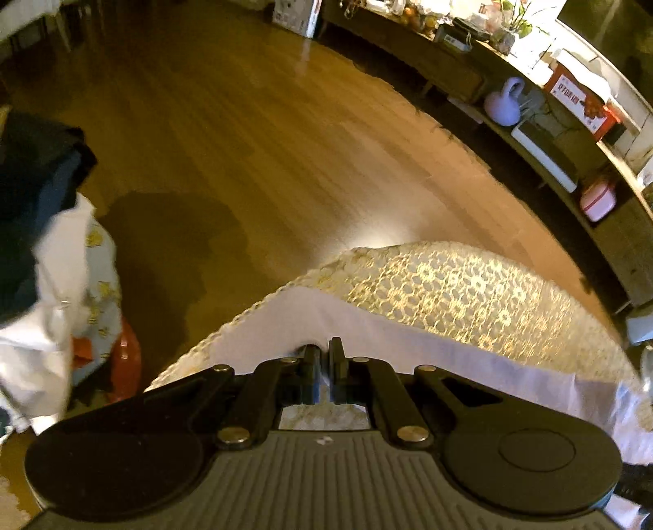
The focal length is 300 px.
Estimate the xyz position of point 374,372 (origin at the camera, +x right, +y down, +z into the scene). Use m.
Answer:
(0.015, 0.031, 0.092)

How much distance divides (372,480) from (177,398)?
0.060 m

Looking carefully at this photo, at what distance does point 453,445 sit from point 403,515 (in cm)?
2.2

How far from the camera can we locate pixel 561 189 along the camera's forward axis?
1.031 m

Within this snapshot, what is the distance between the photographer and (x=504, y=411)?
62mm

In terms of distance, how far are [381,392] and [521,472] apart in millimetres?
45

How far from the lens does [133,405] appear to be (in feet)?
0.206

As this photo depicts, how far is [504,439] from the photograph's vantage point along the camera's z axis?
0.052 meters

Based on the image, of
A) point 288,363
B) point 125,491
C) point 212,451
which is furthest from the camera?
point 288,363

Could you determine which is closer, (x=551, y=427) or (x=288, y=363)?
(x=551, y=427)

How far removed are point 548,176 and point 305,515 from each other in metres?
1.505

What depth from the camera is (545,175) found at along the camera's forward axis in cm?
105.8

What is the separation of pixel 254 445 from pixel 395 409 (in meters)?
0.035

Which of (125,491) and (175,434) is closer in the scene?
(125,491)

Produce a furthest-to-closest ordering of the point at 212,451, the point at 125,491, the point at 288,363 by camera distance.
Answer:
1. the point at 288,363
2. the point at 212,451
3. the point at 125,491

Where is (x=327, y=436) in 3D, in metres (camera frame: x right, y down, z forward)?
(0.000, 0.036, 0.061)

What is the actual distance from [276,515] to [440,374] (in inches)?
2.64

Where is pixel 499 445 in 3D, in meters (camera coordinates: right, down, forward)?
(0.037, 0.037, 0.051)

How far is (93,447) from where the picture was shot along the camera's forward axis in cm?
4.3

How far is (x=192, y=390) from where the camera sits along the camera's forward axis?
8.1 centimetres

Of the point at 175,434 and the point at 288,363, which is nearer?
the point at 175,434

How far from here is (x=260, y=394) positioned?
0.077 metres

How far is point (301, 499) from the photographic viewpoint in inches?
1.67
